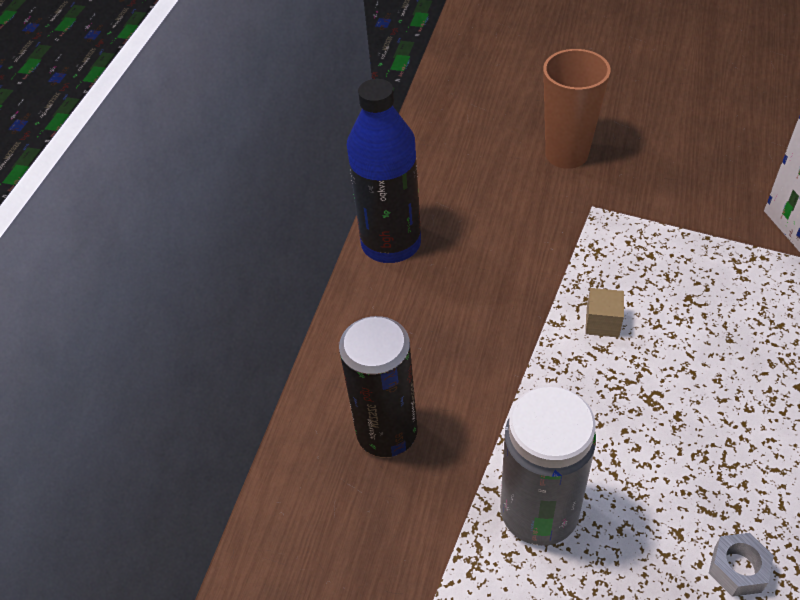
Does the gap between the lens and the cube near [604, 312] exceed 57 centimeters? Yep.
Could you estimate how far the nut near [750, 552] is from the camera (cm)? 64.9 centimeters.
How much more depth does the spot at [128, 5] have than the spot at [792, 191] (cm)? 170.0 centimeters.
dist the cup near [572, 104] to the nut near [750, 552] (cm)? 44.9 centimeters.
What's the distance to the bottle near [384, 176] from the camera position (cm)? 78.0 centimeters.
How far is the spot at [128, 5] located from the cube near [604, 312] (cm)? 218.9 centimeters.
